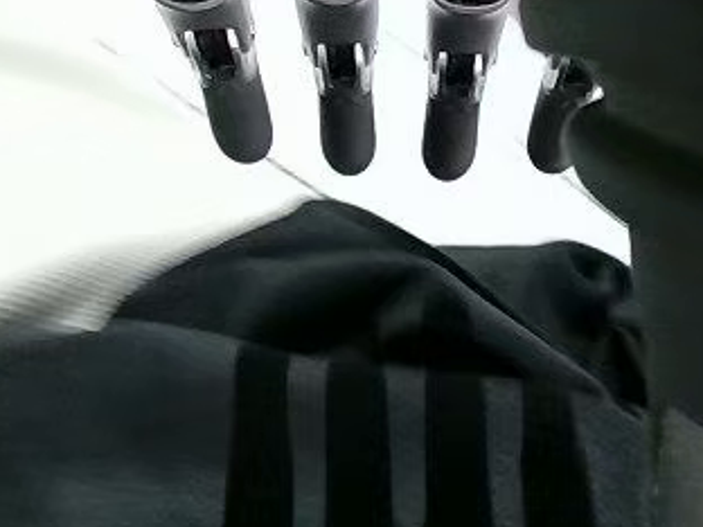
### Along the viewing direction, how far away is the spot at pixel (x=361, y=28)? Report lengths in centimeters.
16.3 centimeters.

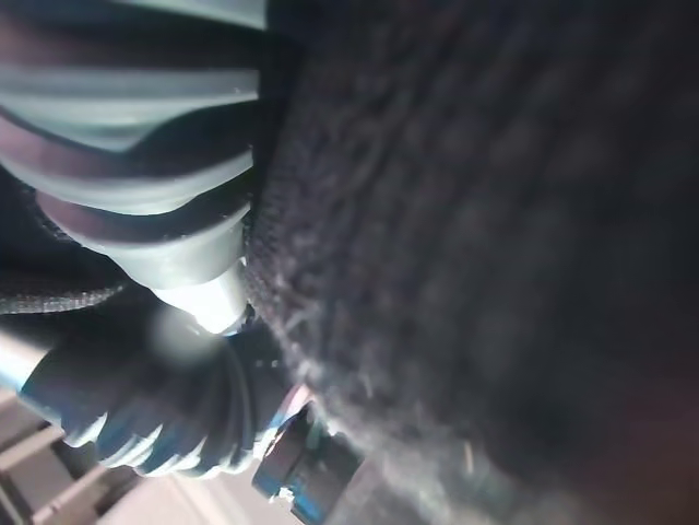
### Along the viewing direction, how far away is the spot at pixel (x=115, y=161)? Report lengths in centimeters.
5.3 centimeters.

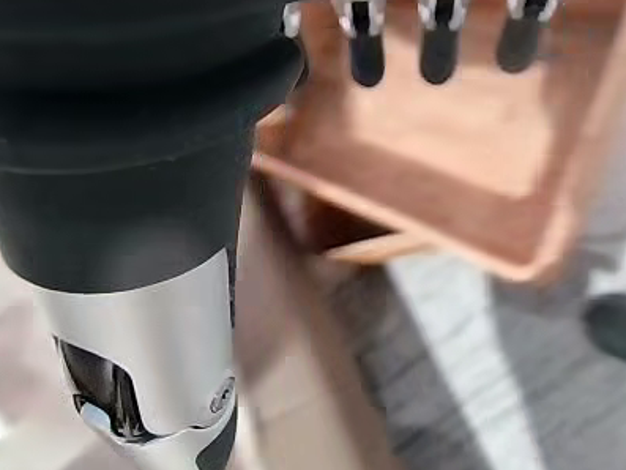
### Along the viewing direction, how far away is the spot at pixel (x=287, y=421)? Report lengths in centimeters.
46.5 centimeters.

